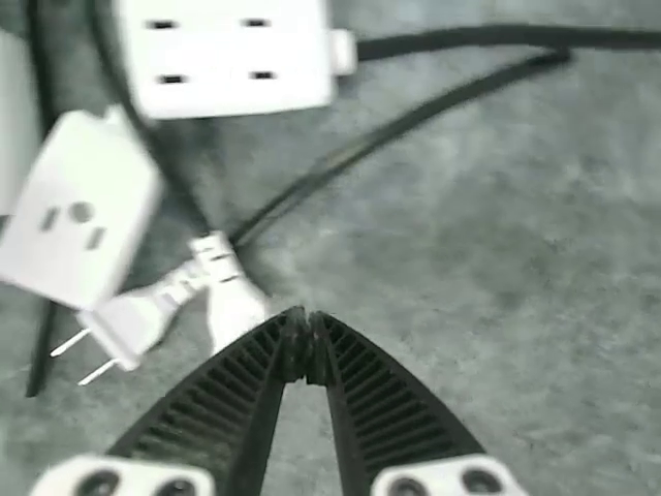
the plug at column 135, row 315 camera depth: 14.6 cm
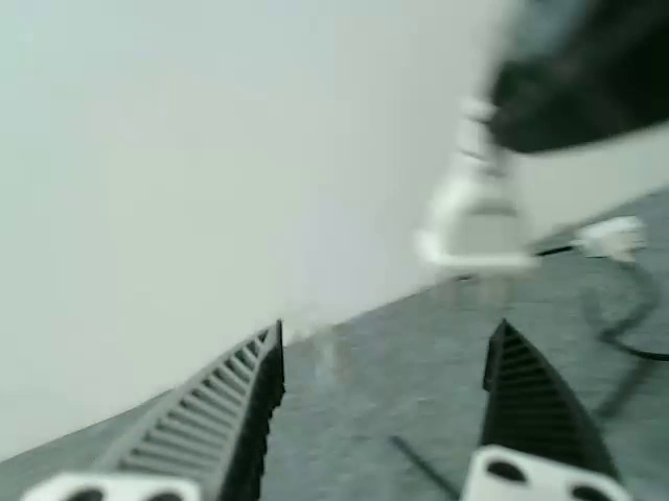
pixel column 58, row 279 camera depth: 44.4 cm
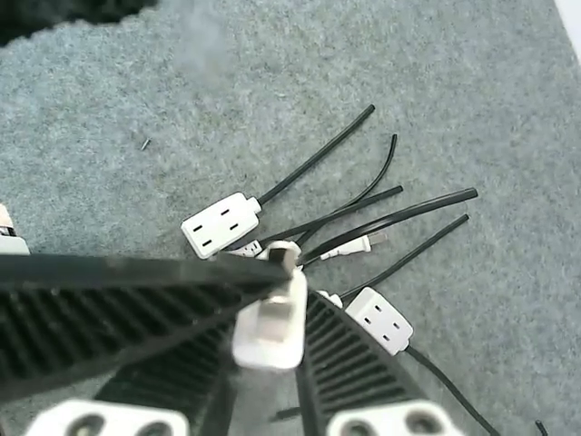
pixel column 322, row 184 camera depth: 32.6 cm
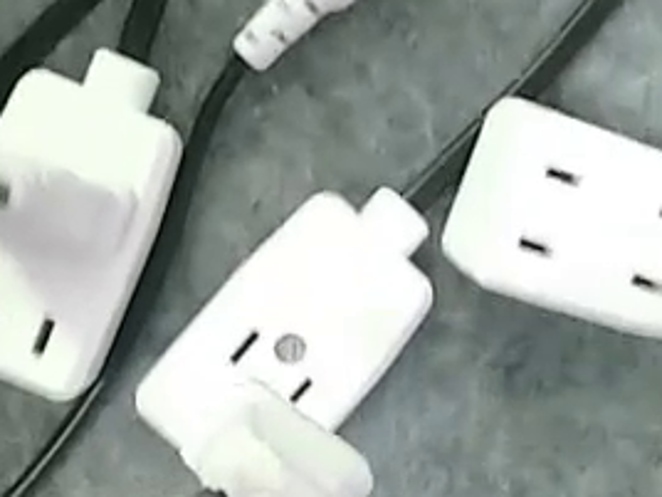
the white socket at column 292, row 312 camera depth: 18.7 cm
